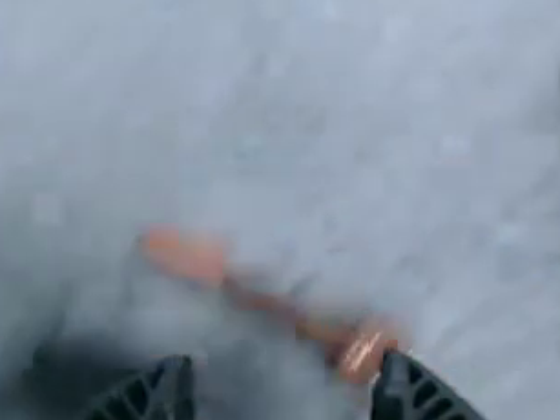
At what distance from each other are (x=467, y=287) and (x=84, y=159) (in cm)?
11.3

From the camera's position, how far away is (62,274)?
0.21 metres

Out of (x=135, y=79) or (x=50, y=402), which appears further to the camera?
(x=135, y=79)

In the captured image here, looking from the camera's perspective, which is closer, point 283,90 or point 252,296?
point 252,296

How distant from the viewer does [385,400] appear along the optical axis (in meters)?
0.12

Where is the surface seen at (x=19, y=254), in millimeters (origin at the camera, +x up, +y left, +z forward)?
(-12, 70, 218)

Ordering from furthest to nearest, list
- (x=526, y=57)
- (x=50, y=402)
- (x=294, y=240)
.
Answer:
(x=526, y=57)
(x=294, y=240)
(x=50, y=402)

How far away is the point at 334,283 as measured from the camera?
0.20 m

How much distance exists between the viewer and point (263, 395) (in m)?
0.19

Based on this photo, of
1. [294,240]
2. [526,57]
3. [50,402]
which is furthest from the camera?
[526,57]

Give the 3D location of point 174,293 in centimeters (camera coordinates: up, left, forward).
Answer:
(-2.1, 2.7, 20.7)

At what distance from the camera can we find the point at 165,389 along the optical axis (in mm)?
119

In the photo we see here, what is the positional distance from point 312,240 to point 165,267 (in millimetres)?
39

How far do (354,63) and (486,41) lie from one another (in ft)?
0.13

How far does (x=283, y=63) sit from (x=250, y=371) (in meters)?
0.10

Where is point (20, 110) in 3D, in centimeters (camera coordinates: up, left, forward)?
(3.0, 7.9, 24.9)

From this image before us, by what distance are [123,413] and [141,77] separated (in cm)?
15.6

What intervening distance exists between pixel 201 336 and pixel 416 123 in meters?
0.09

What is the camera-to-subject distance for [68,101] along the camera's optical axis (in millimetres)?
250

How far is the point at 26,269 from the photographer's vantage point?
21.5 cm

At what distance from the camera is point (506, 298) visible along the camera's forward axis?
19.9 cm

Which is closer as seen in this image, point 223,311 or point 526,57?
point 223,311

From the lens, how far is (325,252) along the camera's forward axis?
0.21 meters
